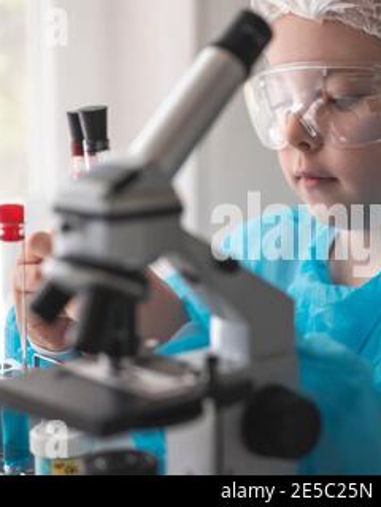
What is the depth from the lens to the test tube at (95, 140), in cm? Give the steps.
Opposite edges: (92, 105), (100, 161)
Physical size across the line of sight ≈ 4.8 cm
Size in pixels = √((100 − 92)² + (161 − 105)²) = 57 px
Focal length ≈ 1030 px
Distance from the camera = focal length × physical size / size in pixels = 1030 × 4.8 / 57 = 86.7 cm
